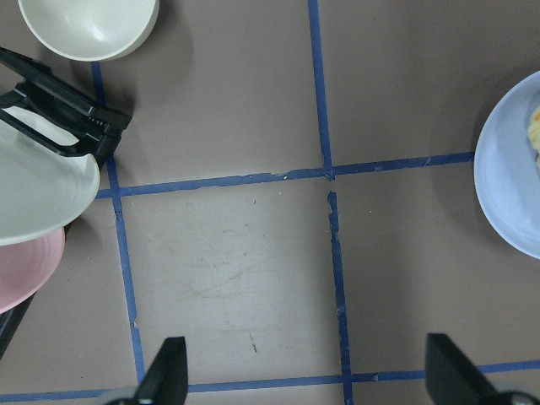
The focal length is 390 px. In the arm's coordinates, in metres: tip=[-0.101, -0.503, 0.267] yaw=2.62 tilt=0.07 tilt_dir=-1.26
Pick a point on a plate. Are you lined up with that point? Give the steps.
Plate: at (47, 189)
Spot straight below the gripper: (298, 238)
Offset right in the image ≈ -0.243 m
Offset up in the image ≈ 0.062 m
Image right, in the arm's axes = (cos(yaw), sin(yaw)) = (cos(2.62), sin(2.62)) = (-0.867, 0.498)
Image up, in the arm's axes = (-sin(yaw), cos(yaw)) = (-0.498, -0.867)
Move = offset right · image right + offset up · image up = -0.243 · (-0.867, 0.498) + 0.062 · (-0.498, -0.867) = (0.180, -0.175) m
Goal = tip + move = (-0.101, -0.503) + (0.180, -0.175) = (0.079, -0.678) m
Length of the move = √(0.180² + (-0.175)²) = 0.251 m
Lined up (within 0.02 m)? 0.251 ≥ 0.02, so no
